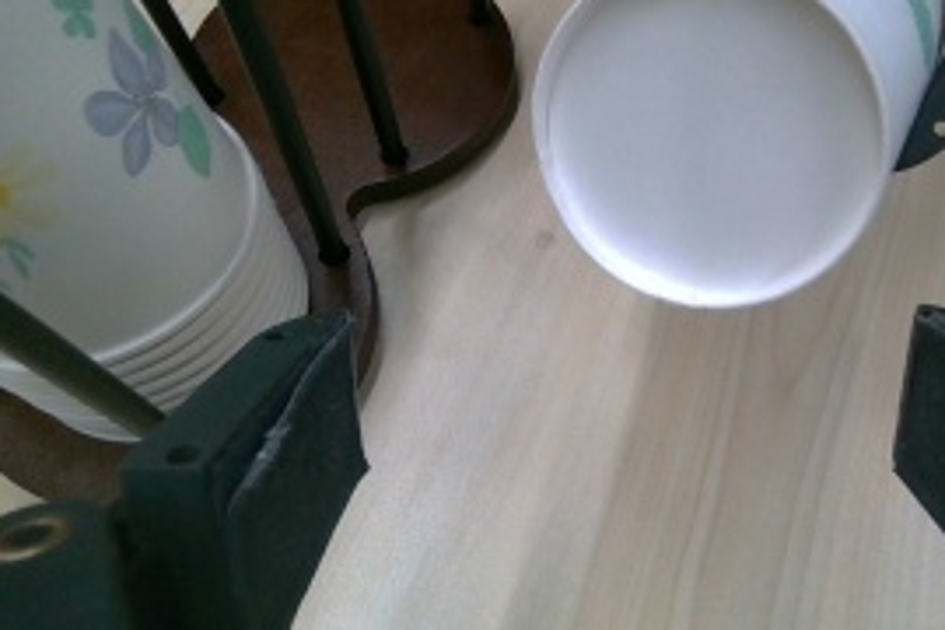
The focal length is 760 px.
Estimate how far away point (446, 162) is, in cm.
23.4
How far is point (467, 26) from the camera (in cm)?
25.8
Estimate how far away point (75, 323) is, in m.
0.138
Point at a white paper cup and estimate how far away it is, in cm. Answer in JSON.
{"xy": [740, 61], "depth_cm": 10.4}
